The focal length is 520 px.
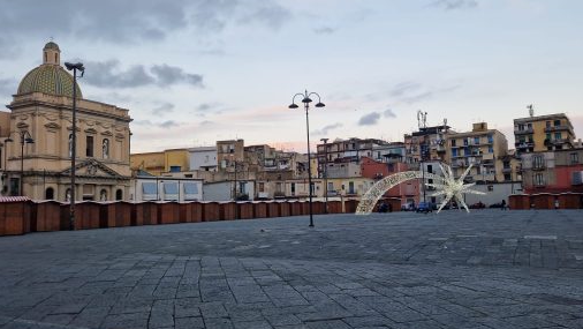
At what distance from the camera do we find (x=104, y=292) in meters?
8.48

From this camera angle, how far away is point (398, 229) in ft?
81.7

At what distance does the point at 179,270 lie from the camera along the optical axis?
1100 cm

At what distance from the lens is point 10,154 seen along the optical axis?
63911 mm

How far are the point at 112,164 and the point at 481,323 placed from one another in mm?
68957

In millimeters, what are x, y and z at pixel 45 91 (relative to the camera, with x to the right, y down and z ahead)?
(-29789, -8800, 64111)

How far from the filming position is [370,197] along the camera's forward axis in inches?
2258

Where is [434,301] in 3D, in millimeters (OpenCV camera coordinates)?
(1998, 1909, 7194)

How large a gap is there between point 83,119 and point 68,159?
572 cm

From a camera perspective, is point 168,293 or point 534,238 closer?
point 168,293

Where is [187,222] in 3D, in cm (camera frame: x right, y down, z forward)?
(-861, 477, 4343)

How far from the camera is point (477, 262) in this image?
11.9 meters

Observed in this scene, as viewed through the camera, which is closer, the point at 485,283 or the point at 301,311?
the point at 301,311

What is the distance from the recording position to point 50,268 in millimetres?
11984

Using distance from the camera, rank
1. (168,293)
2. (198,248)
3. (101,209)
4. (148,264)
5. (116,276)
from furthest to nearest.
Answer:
(101,209) > (198,248) > (148,264) > (116,276) > (168,293)

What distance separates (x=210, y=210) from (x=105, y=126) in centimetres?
3003

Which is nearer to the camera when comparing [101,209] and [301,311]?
[301,311]

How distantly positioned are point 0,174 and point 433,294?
56.2 m

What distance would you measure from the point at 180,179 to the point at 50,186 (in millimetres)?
19494

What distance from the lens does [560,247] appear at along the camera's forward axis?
1429 centimetres

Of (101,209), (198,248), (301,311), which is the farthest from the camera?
(101,209)

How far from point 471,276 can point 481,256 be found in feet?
11.7

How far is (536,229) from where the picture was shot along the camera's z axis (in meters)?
22.1
